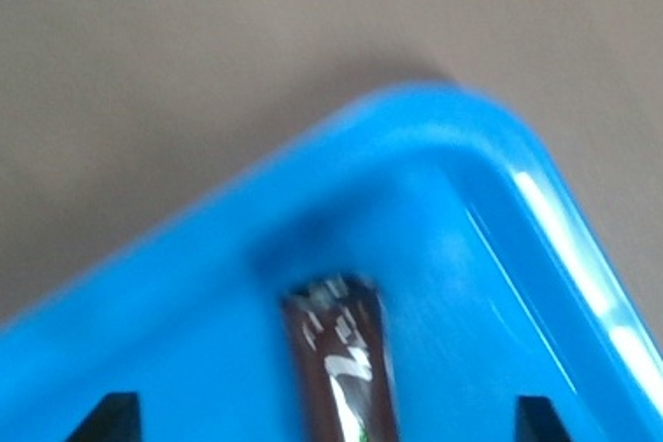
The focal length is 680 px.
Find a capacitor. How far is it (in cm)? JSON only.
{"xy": [344, 390], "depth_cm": 18.8}
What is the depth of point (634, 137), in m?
0.21
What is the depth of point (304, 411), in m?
0.19
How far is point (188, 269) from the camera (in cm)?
17.3
